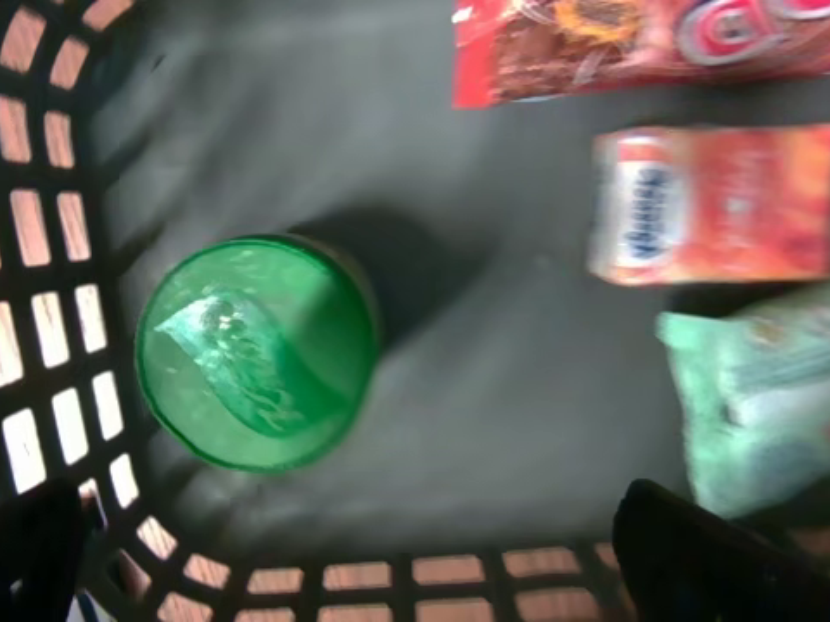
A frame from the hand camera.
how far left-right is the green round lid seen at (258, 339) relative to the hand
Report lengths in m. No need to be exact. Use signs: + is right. -0.02
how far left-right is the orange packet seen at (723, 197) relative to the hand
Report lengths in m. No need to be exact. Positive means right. 0.13
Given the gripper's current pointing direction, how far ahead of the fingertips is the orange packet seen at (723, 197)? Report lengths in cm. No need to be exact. 12
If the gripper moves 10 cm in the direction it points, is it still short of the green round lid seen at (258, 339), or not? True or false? False
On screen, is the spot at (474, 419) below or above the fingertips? Above
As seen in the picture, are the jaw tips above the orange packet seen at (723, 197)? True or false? False
